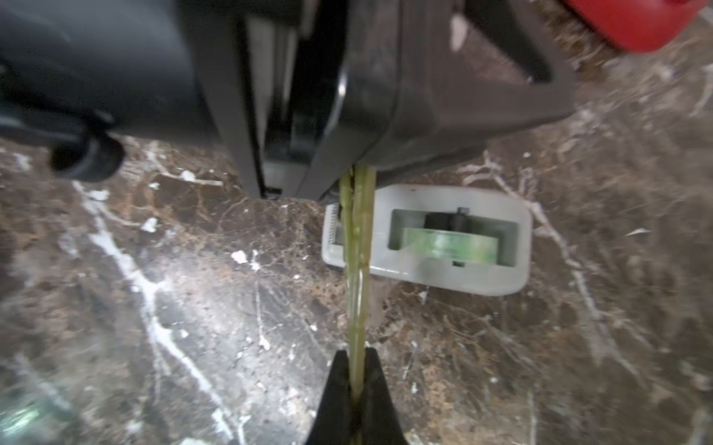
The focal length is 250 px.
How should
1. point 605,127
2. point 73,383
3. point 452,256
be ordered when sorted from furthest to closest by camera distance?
point 605,127, point 73,383, point 452,256

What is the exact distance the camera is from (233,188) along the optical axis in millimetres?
175

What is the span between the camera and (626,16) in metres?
0.173

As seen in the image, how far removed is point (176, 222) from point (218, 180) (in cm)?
3.9

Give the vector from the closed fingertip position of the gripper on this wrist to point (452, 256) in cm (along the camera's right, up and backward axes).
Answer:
(4.8, 3.5, -2.9)

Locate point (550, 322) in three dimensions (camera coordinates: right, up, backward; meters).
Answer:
(0.142, -0.069, -0.181)

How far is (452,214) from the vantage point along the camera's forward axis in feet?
0.458

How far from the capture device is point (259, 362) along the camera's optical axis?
0.166m

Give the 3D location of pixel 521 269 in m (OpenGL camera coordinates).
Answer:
(0.096, -0.026, -0.145)

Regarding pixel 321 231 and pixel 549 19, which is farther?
pixel 549 19

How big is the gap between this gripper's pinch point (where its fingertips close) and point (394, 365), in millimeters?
90

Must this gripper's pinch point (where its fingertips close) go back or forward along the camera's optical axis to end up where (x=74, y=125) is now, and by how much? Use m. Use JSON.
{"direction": "back", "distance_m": 0.048}

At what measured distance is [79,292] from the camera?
163 millimetres

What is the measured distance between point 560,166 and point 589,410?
0.166 m

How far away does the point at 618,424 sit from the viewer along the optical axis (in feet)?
0.581

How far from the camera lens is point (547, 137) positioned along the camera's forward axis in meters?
0.193

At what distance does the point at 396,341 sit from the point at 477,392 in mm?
66

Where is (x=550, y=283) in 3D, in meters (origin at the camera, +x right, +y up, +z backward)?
(0.143, -0.043, -0.183)

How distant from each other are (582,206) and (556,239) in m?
0.033

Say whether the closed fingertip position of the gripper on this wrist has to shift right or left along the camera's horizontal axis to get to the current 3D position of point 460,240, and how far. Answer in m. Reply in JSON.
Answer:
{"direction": "right", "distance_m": 0.052}

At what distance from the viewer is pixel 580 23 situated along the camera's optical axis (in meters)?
0.203

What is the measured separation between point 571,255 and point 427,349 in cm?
12.7

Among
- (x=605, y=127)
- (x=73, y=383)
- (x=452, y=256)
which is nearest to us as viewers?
(x=452, y=256)

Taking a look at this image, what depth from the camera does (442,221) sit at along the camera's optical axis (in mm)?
139

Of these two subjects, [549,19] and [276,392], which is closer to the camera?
[276,392]

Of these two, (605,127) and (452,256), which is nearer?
(452,256)

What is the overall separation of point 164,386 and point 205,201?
0.377ft
